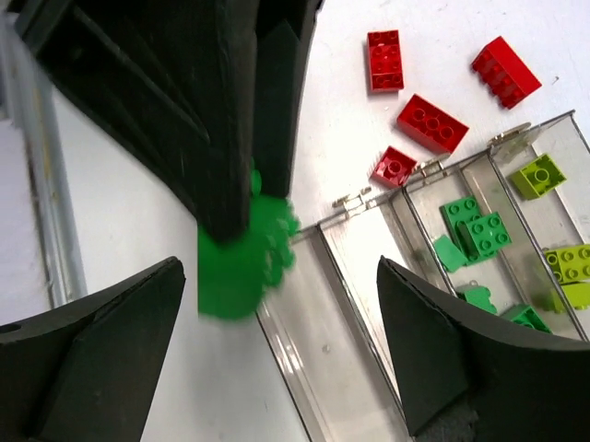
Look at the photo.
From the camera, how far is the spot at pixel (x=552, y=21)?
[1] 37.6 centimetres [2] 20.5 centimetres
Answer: 1
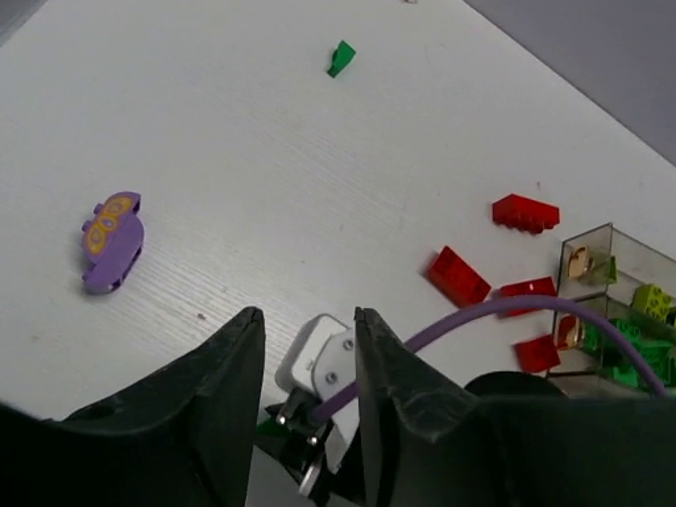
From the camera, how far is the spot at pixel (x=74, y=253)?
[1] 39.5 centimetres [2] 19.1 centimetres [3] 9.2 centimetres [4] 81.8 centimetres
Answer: 1
